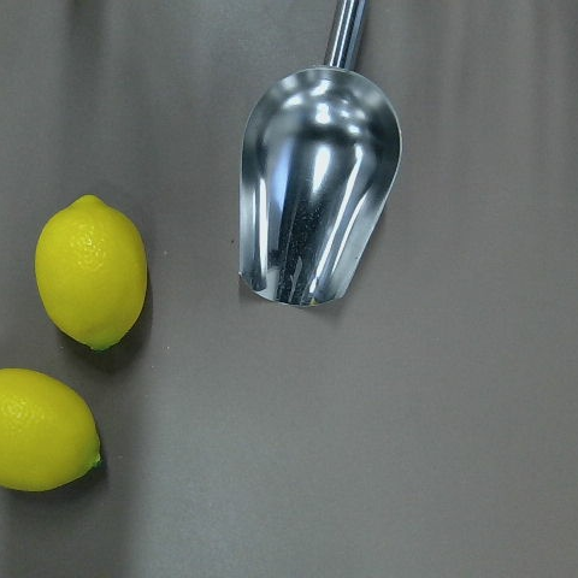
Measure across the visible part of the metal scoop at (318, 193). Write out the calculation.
True span ~ 16.0 cm
Opposite edges: (312, 303), (327, 46)
Apparent span = sqrt((327 - 312)**2 + (303 - 46)**2) = 257 px
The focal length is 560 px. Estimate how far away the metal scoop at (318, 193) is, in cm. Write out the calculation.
Depth = focal length * true span / apparent span = 560 * 16.0 / 257 = 34.9 cm
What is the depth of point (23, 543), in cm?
37.2
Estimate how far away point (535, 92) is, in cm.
38.3
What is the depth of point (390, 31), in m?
0.382
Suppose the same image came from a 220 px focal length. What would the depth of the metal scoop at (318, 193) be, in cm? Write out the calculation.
Depth = focal length * true span / apparent span = 220 * 16.0 / 257 = 13.7 cm
